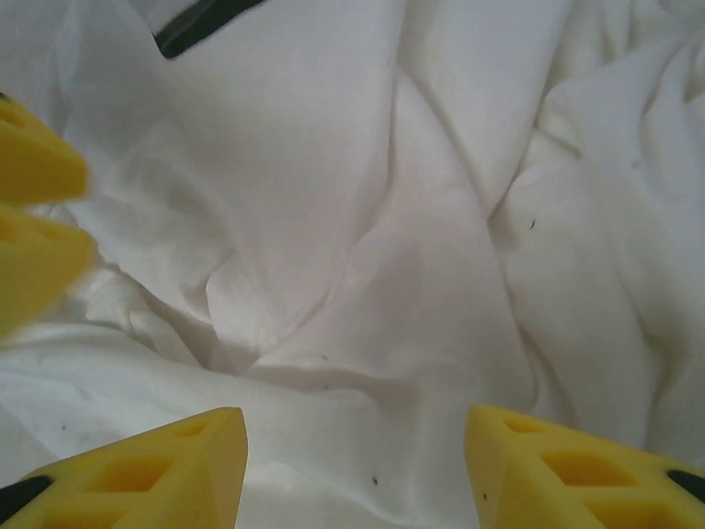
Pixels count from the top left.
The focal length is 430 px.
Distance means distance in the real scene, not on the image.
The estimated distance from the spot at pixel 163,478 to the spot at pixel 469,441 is 0.06m.
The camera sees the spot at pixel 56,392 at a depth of 0.20m.
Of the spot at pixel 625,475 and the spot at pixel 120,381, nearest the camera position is the spot at pixel 625,475.
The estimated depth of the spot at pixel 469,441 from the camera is 0.09m.
